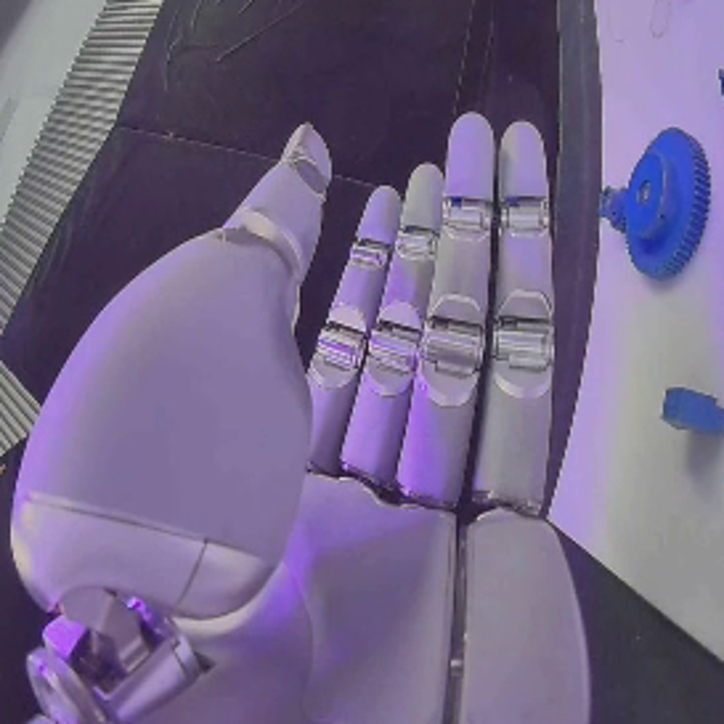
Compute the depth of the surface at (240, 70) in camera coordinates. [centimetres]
88.3 centimetres.

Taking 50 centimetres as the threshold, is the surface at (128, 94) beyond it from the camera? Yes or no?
Yes.

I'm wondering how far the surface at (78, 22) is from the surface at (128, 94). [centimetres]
79.6 centimetres.

